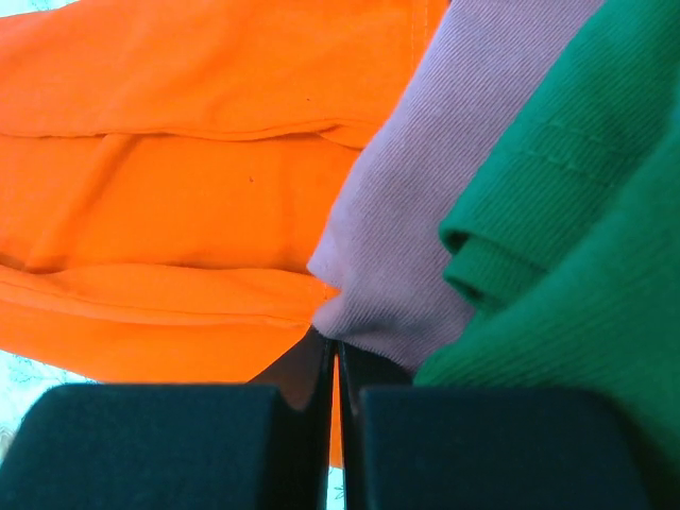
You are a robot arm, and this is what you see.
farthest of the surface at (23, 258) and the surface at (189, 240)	the surface at (23, 258)
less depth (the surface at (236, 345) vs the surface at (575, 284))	the surface at (575, 284)
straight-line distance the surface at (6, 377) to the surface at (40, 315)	0.093 m
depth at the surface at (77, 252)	0.274 m
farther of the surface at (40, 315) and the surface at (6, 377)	the surface at (6, 377)
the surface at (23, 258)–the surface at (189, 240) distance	0.165 m
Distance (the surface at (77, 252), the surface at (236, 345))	0.141 m
